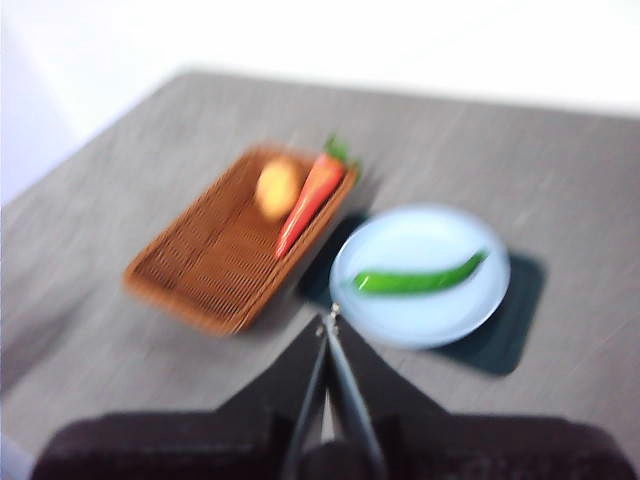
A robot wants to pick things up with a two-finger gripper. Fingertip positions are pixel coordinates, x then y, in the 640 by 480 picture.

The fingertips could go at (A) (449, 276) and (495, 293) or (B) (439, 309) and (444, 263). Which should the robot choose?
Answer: B

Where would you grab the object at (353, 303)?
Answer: [[404, 310], [421, 270]]

